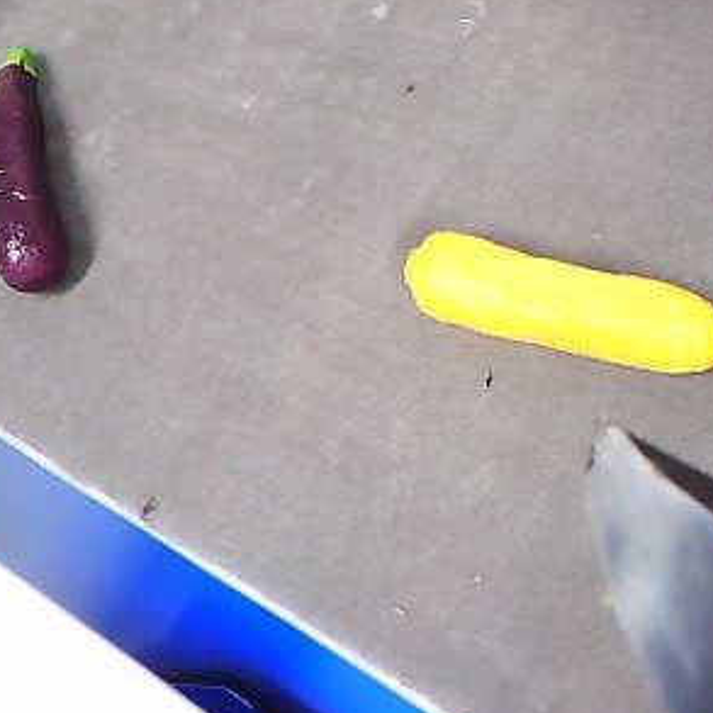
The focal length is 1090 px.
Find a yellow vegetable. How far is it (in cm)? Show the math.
Pixel: (648, 324)
Opposite edges: (560, 349), (580, 268)
Size in the image = √((580 - 560)² + (349 - 268)²) = 83 px
Actual size ≈ 3.4 cm
Depth = focal length · actual size / size in the image = 1090 · 3.4 / 83 = 44.7 cm
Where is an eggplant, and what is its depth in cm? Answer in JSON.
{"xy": [25, 234], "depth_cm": 54.2}
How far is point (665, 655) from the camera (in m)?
0.113
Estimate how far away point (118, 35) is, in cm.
63.5
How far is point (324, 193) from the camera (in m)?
0.543
